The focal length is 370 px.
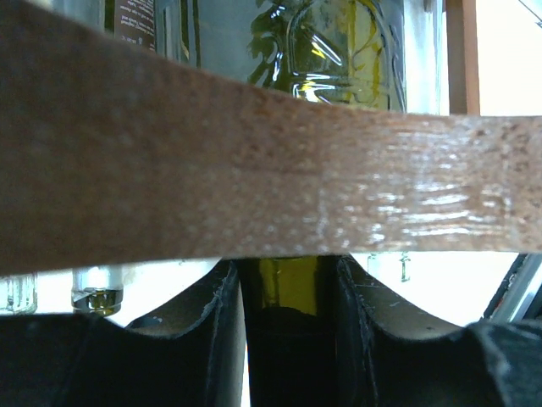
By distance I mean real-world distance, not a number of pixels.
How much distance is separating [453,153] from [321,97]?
1.87 inches

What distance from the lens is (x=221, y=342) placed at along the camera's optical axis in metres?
0.08

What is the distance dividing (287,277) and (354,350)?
35mm

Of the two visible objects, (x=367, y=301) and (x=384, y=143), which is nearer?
(x=367, y=301)

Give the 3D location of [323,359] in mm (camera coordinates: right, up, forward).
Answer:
(17, -51, 118)

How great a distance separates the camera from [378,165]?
113mm

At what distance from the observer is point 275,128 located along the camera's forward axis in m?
0.11

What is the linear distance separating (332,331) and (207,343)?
6.3cm

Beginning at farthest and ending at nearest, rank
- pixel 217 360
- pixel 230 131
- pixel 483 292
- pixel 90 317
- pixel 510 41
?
pixel 510 41, pixel 483 292, pixel 230 131, pixel 217 360, pixel 90 317

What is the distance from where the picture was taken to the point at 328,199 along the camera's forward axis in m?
0.11

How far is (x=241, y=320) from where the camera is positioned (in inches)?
4.55

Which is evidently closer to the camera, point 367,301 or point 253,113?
point 367,301

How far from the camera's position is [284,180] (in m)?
0.11

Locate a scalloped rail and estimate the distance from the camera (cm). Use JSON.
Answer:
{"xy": [263, 169], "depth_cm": 10.9}

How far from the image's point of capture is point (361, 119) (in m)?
0.11

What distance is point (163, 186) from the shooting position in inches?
4.01

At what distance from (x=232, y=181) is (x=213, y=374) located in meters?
0.05

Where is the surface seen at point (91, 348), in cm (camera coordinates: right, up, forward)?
(-1.7, -1.4, 3.6)
